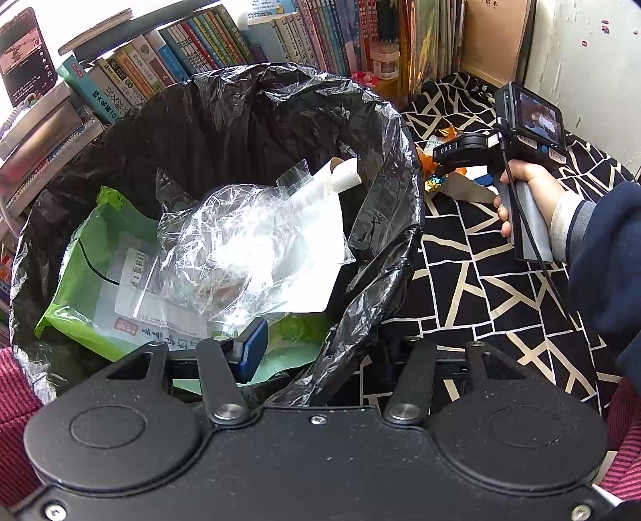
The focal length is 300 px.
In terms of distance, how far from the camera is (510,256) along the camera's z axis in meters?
0.343

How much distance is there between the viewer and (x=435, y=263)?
1.161ft

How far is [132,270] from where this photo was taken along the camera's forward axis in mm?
244

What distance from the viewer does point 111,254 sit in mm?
231

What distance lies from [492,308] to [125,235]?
401 millimetres

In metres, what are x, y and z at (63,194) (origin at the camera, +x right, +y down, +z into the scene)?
(-0.229, -0.057, 0.202)

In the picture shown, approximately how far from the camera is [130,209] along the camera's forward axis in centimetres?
25.4

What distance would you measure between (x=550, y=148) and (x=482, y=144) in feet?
0.247

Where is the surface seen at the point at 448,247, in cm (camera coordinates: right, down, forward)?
(16.9, -1.3, 36.5)

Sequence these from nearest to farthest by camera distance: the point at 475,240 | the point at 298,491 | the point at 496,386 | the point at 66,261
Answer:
the point at 298,491, the point at 496,386, the point at 66,261, the point at 475,240

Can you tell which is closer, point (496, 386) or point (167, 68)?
point (496, 386)

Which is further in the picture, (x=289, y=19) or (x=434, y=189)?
(x=434, y=189)

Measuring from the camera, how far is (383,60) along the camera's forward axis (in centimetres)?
45.2

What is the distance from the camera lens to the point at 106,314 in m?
0.194

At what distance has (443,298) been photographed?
1.072 feet

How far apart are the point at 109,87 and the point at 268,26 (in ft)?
0.708

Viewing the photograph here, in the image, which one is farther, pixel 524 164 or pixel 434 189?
pixel 434 189

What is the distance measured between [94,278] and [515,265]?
460 millimetres

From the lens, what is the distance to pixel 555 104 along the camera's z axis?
431 millimetres

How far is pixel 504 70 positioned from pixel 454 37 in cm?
13.2

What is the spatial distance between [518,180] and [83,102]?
0.458 metres

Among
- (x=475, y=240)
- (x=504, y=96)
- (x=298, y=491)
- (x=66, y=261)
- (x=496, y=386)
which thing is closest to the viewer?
(x=298, y=491)

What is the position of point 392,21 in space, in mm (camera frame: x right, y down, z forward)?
(142, -439, 428)
